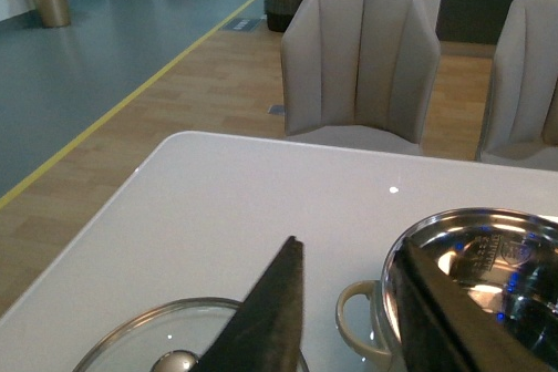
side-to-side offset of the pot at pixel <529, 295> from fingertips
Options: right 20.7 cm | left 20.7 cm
right 20.7 cm
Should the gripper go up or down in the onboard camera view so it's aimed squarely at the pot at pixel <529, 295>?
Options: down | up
down
